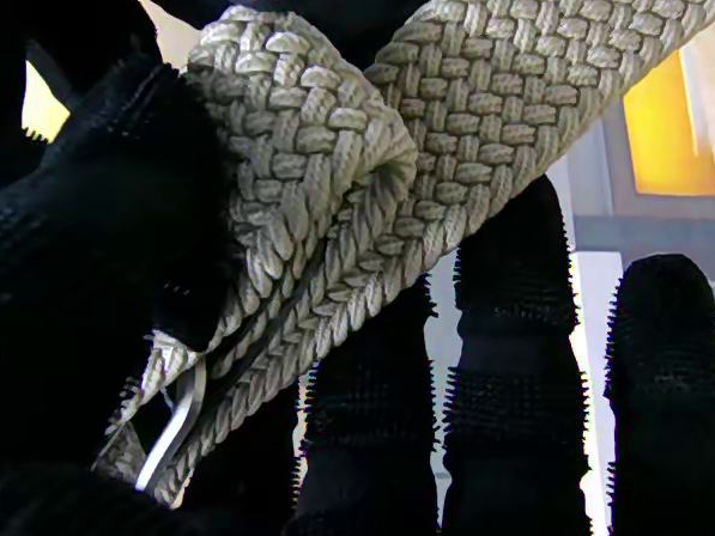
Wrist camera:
Relative to the camera, the beige braided belt at (506, 28) sits at a depth of 107 mm.
Seen from the camera, pixel (644, 396) lies at a depth of 117 mm.
The Euclidean distance from the beige braided belt at (506, 28) to pixel (406, 119) measures 22 mm.
